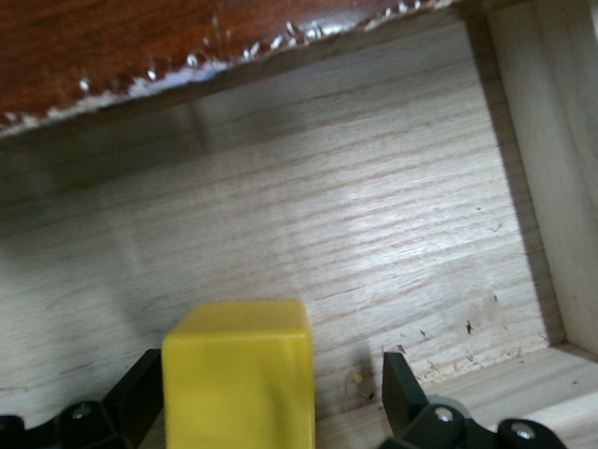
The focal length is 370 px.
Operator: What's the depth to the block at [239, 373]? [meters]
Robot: 0.118
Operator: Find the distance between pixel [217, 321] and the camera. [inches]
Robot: 5.3
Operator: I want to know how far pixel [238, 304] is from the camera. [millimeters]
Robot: 161
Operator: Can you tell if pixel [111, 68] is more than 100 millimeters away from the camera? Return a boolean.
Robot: False
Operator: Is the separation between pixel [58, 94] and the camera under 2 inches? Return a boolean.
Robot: False
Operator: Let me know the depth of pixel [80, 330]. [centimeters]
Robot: 16.5
